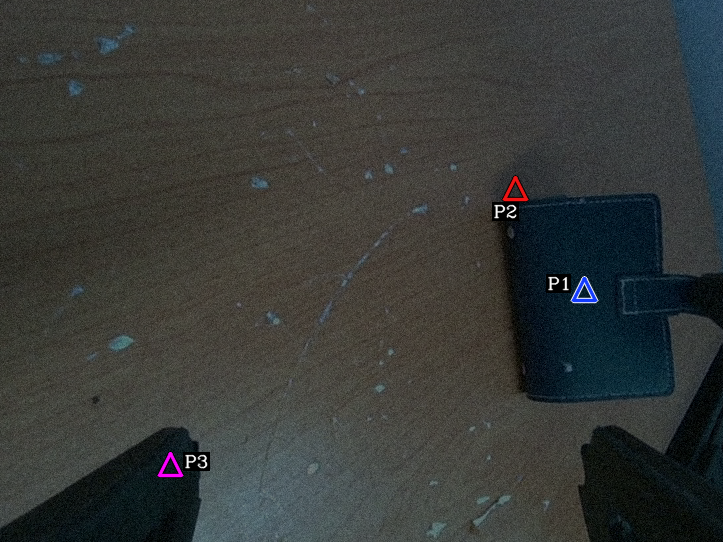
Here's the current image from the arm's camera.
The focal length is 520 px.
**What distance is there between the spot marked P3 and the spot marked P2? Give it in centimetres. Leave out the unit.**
24.4

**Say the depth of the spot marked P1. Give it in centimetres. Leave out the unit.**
26.5

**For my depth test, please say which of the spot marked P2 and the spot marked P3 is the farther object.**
spot marked P2

